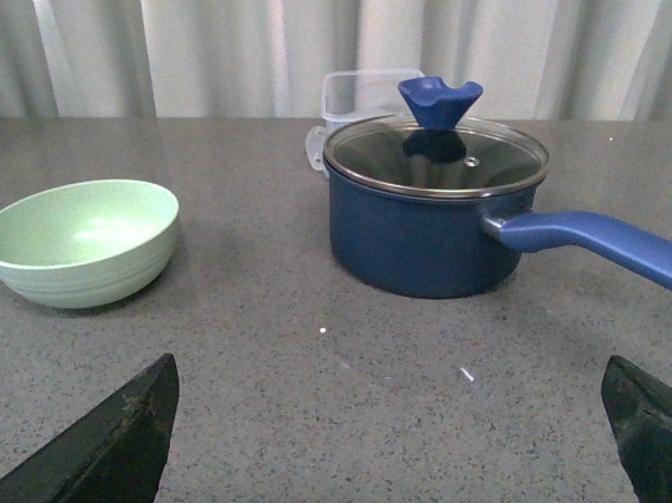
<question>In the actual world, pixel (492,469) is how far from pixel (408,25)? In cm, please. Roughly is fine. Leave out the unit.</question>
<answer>61</answer>
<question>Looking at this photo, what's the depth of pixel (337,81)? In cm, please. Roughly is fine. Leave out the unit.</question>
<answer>74</answer>
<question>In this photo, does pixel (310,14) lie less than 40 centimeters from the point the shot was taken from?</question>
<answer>no</answer>
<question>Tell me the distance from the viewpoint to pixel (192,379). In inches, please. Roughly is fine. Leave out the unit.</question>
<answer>12</answer>
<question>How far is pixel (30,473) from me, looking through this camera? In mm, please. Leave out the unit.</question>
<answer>68</answer>
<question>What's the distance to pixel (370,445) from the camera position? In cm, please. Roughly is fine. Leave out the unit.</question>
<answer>27</answer>
